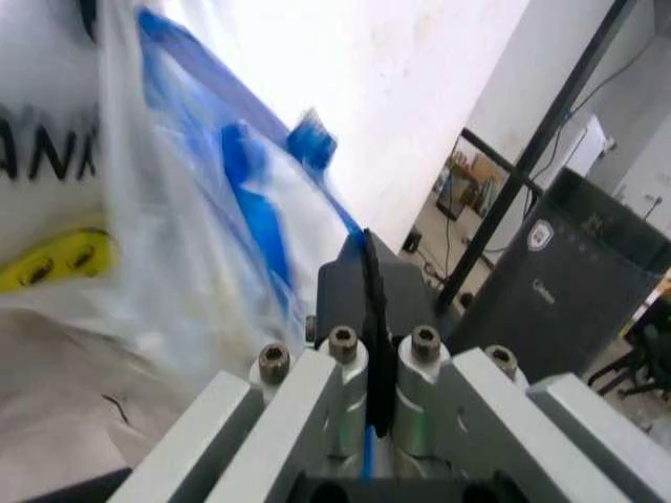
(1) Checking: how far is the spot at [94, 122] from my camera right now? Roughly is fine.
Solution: 238 millimeters
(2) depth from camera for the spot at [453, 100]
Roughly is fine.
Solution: 518 millimeters
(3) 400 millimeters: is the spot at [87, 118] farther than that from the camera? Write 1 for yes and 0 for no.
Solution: 0
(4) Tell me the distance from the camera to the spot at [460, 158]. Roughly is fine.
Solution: 3023 millimeters
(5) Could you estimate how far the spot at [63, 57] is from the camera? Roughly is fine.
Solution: 208 millimeters
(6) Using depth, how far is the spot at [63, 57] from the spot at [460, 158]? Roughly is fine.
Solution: 3149 millimeters
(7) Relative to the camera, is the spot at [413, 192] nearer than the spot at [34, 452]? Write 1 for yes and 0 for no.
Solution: 0
